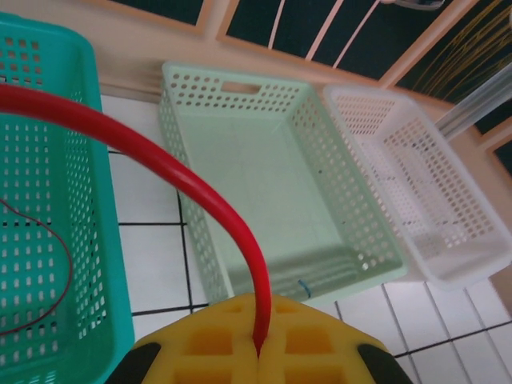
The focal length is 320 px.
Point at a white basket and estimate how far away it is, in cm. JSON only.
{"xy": [459, 242], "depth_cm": 56.8}
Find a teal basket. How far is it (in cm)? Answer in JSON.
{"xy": [56, 180], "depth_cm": 34.6}
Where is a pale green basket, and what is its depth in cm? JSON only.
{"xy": [258, 136], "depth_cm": 52.6}
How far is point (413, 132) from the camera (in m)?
0.627
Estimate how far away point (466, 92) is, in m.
0.671
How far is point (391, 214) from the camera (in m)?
0.408
